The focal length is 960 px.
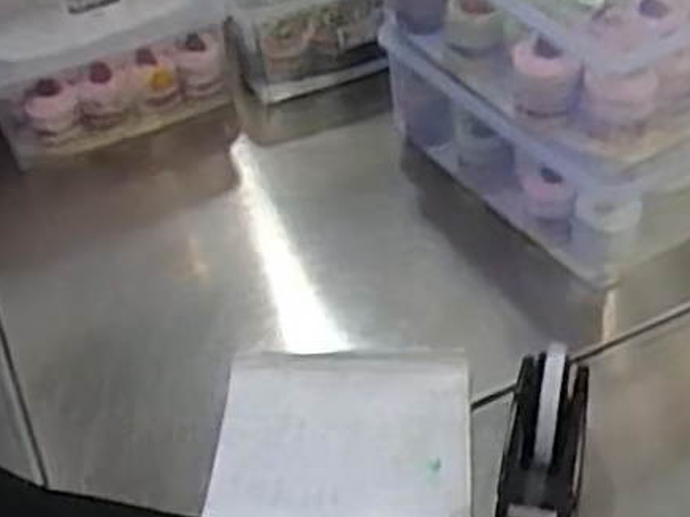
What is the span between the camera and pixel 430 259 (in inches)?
40.01

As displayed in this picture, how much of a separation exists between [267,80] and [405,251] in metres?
0.273

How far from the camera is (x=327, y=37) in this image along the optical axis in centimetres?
110.3

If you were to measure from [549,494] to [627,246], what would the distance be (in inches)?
11.57

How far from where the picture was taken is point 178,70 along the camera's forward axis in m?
1.088

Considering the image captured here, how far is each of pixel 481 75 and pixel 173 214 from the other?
409mm

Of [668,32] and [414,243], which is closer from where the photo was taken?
[668,32]

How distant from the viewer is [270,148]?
110.3 cm

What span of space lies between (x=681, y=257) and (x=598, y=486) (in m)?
0.255

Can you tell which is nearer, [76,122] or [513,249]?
[513,249]

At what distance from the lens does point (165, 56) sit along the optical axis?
1.080 meters

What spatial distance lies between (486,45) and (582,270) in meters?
0.229

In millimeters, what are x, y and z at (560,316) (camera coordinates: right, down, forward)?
(199, 53, 884)

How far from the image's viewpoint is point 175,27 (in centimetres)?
106.4

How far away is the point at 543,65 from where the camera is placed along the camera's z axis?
0.814m

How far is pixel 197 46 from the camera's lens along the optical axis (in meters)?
1.086

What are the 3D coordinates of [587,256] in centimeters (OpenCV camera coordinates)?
(22.8, -0.2, 90.2)

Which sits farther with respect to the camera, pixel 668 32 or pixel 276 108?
pixel 276 108

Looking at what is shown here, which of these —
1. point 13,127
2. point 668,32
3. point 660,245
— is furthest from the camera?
point 13,127

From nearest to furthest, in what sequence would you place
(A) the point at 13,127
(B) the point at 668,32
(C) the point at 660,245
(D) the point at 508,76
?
(B) the point at 668,32
(D) the point at 508,76
(C) the point at 660,245
(A) the point at 13,127

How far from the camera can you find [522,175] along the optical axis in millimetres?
914

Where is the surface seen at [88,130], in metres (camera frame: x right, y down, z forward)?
(-0.288, -0.143, 1.084)

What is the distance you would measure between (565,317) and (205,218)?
0.435 m
